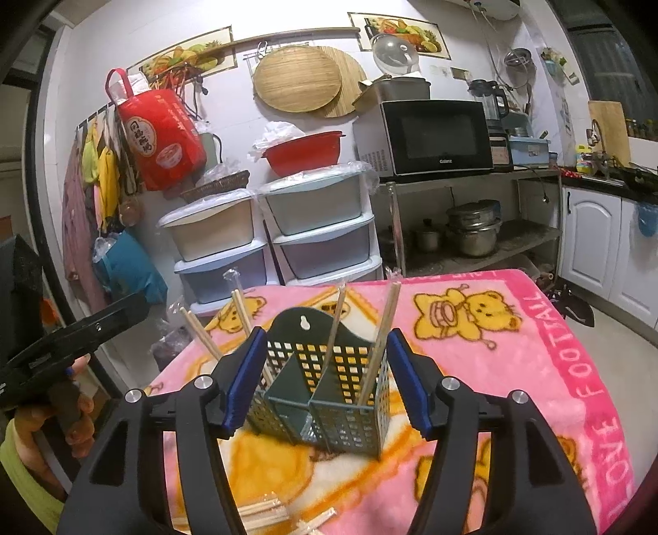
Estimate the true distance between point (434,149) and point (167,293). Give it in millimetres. About 1306 mm
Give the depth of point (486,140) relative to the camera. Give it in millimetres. About 678 mm
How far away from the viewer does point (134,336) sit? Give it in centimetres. About 102.0 cm
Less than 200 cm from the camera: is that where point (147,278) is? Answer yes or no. Yes
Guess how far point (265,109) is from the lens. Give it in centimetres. About 91.7 cm
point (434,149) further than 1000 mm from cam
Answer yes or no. No
